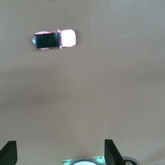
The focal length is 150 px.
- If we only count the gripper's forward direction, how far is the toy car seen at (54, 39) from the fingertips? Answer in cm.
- 30.8 cm in the pointing direction.
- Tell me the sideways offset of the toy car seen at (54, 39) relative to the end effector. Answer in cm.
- 4.3 cm to the left.
